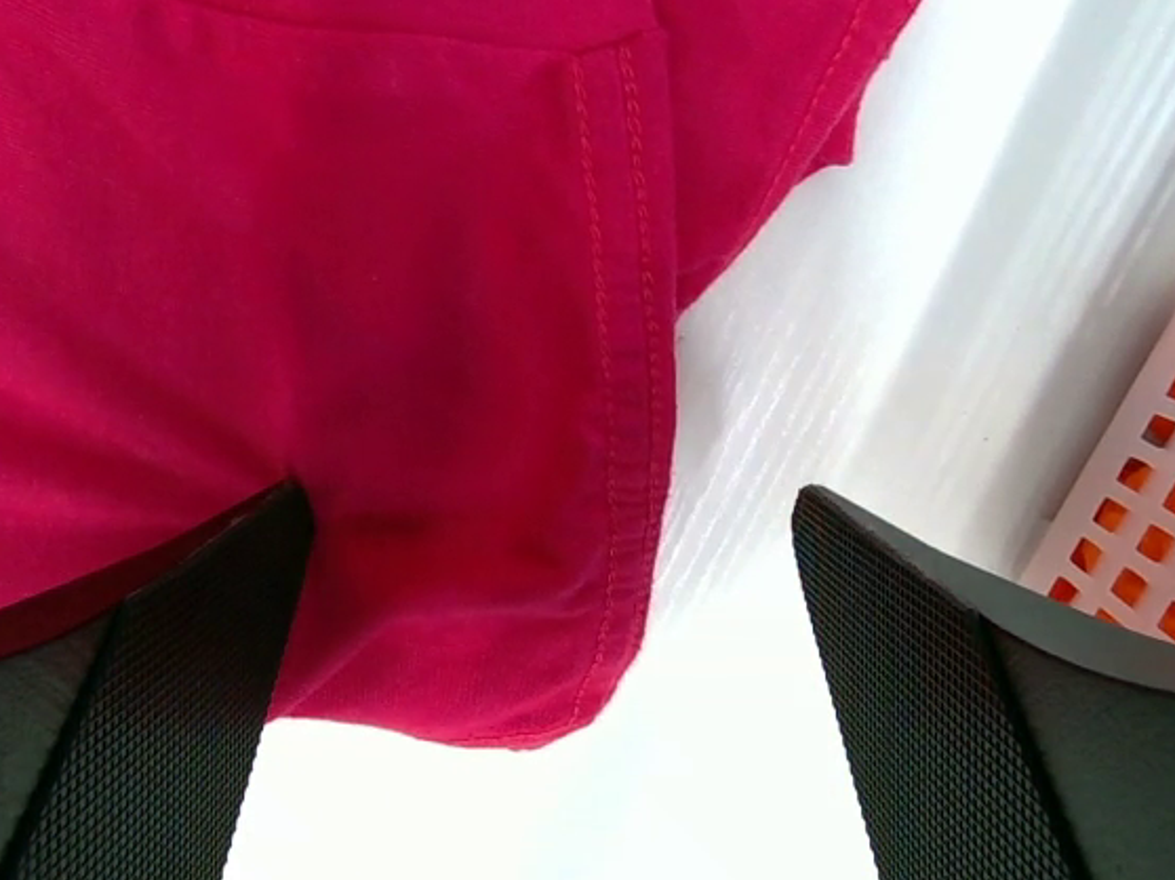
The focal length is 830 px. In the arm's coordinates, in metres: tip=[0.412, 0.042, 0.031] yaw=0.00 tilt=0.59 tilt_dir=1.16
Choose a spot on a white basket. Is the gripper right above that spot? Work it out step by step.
White basket: pixel (1136, 550)
Spot straight below the gripper: (545, 502)
Offset right in the picture: about 0.123 m
Offset up in the picture: about -0.018 m
Picture right, in the arm's axes = (cos(yaw), sin(yaw)) = (cos(0.00), sin(0.00)) = (1.000, 0.000)
Picture up, in the arm's axes = (-sin(yaw), cos(yaw)) = (0.000, 1.000)
Move = offset right * picture right + offset up * picture up = 0.123 * (1.000, 0.000) + (-0.018) * (0.000, 1.000) = (0.123, -0.018) m
Goal = tip + move = (0.412, 0.042) + (0.123, -0.018) = (0.535, 0.024) m
Length of the move = sqrt(0.123^2 + (-0.018)^2) = 0.124 m
Lined up (within 0.02 m)? 0.124 >= 0.02, so no
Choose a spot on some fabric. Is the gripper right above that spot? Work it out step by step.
Fabric: pixel (344, 194)
Spot straight below the gripper: (545, 502)
Offset right in the picture: about -0.032 m
Offset up in the picture: about 0.055 m
Picture right, in the arm's axes = (cos(yaw), sin(yaw)) = (cos(0.00), sin(0.00)) = (1.000, 0.000)
Picture up, in the arm's axes = (-sin(yaw), cos(yaw)) = (0.000, 1.000)
Move = offset right * picture right + offset up * picture up = -0.032 * (1.000, 0.000) + 0.055 * (0.000, 1.000) = (-0.032, 0.055) m
Goal = tip + move = (0.412, 0.042) + (-0.032, 0.055) = (0.380, 0.097) m
Length of the move = sqrt((-0.032)^2 + 0.055^2) = 0.064 m
Lined up (within 0.02 m)? 0.064 >= 0.02, so no
